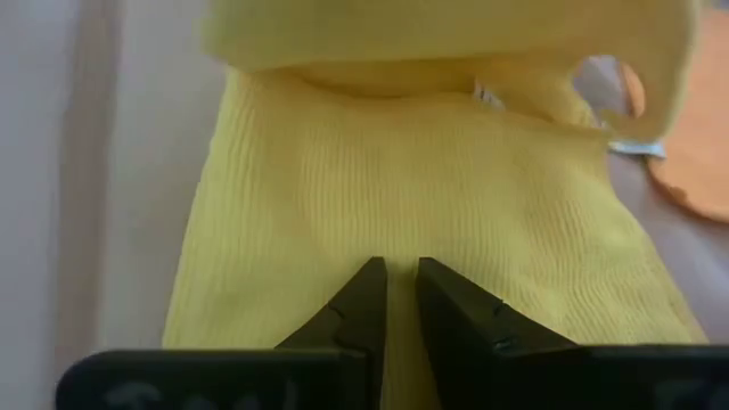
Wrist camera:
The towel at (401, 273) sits 104 millimetres from the camera.
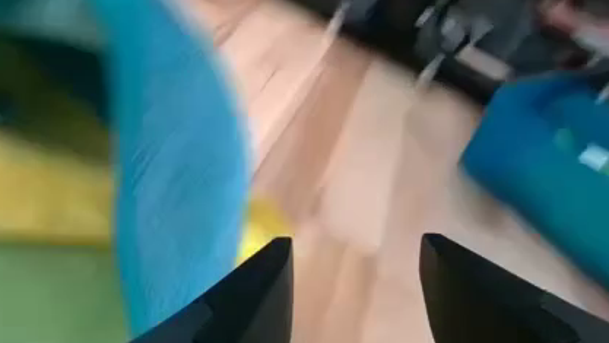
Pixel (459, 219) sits 315 millimetres from the camera.
